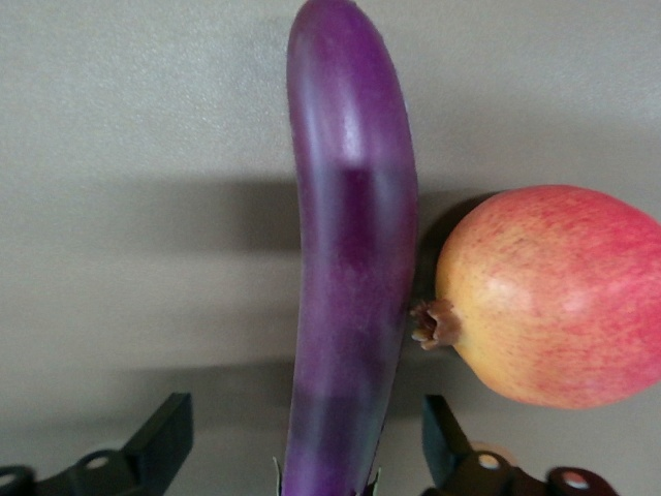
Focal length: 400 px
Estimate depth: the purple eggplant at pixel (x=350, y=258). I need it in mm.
Around 121 mm.
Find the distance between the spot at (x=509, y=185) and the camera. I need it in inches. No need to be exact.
Somewhere near 7 in.
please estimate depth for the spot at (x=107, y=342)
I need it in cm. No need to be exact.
16 cm from the camera.
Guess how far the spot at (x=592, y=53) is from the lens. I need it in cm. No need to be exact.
About 16 cm from the camera.
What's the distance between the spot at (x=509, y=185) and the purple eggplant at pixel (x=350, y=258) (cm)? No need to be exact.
Looks like 9 cm.
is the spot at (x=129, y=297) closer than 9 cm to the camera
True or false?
false
